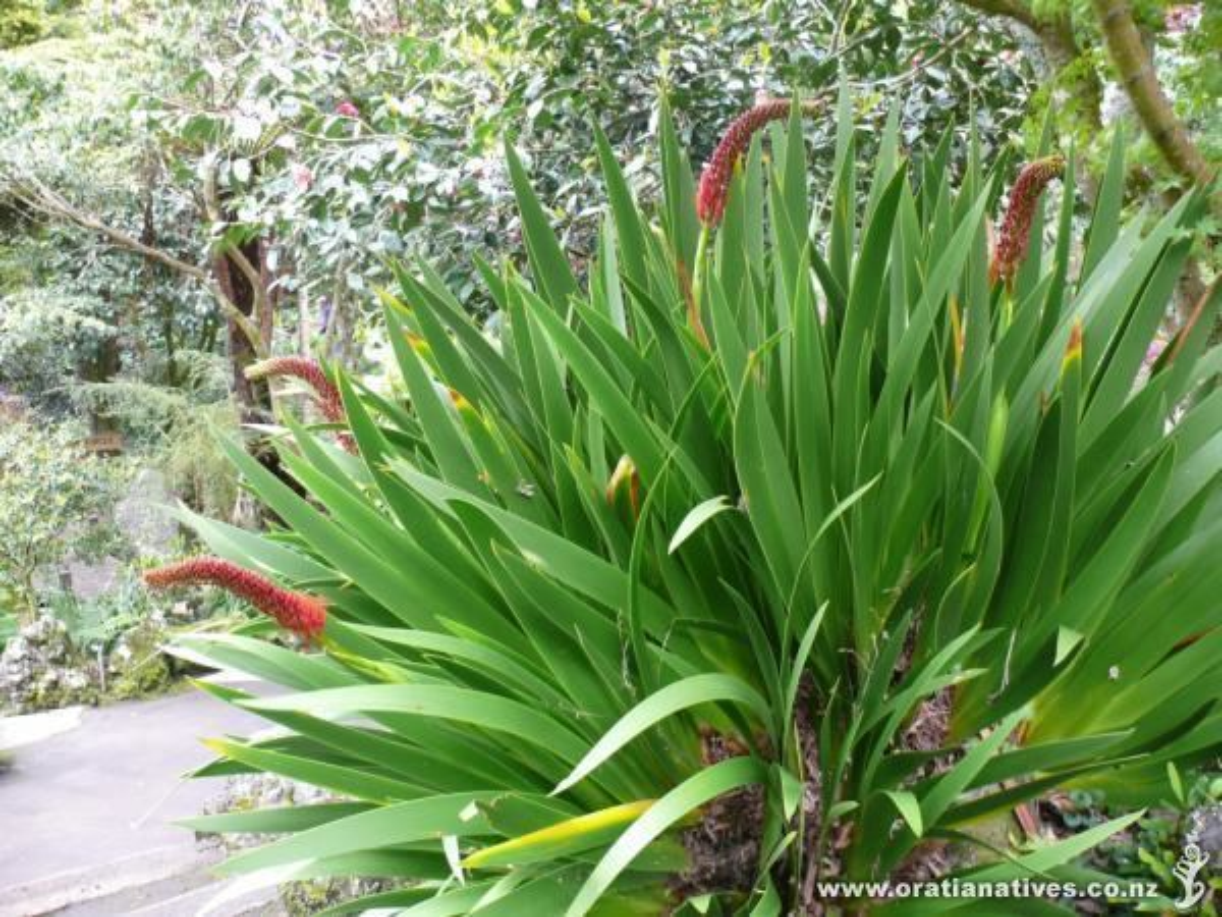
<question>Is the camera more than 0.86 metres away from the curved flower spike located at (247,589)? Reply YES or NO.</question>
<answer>YES.</answer>
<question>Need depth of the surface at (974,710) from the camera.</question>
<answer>2.05 metres from the camera.</answer>
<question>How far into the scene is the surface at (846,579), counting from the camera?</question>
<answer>I'd estimate 2.05 metres.</answer>
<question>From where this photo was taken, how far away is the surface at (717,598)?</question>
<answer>The depth is 2.06 metres.</answer>
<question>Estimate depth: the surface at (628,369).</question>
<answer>Maybe 2.09 metres.</answer>
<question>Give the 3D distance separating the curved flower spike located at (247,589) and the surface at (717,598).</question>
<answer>The distance is about 0.59 metres.</answer>
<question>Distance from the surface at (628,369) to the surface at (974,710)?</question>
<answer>roughly 0.61 metres</answer>
